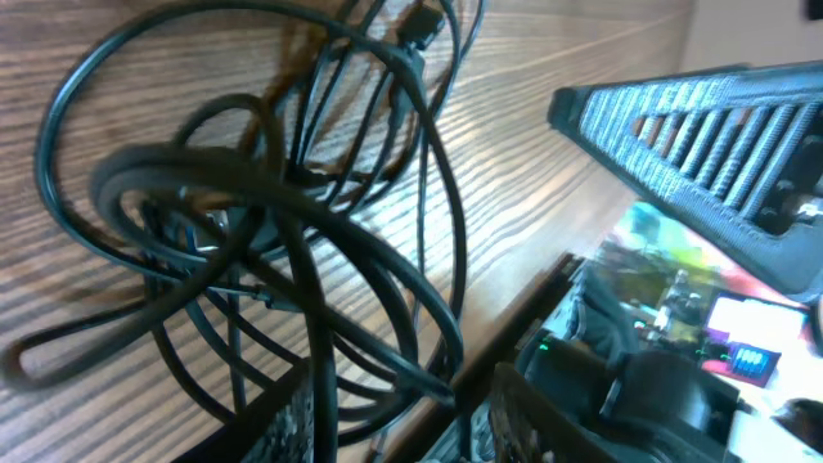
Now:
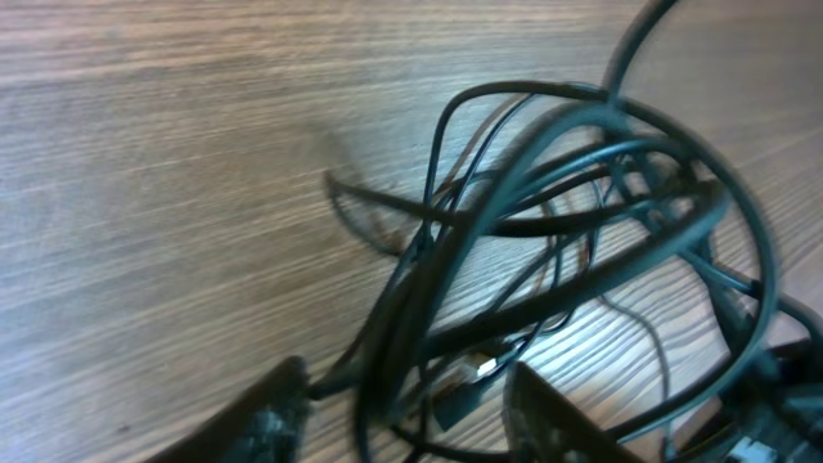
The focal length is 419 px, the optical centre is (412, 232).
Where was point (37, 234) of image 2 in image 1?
out of view
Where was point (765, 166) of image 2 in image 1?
[607, 52]
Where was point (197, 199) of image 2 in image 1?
out of view
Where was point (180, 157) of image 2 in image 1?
out of view
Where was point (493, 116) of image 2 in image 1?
out of view
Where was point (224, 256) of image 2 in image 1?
out of view
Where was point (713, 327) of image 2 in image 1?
[543, 214]
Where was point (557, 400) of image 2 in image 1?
on the gripper
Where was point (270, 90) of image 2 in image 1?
out of view
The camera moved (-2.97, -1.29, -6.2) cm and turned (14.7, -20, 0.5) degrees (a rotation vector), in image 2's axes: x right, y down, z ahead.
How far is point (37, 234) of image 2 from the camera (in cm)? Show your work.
In image 1: out of view, so can't triangulate
Depth by eye ~ 12.9 cm
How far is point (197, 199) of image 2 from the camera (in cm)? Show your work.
In image 1: out of view, so can't triangulate
Depth by eye ~ 15.1 cm
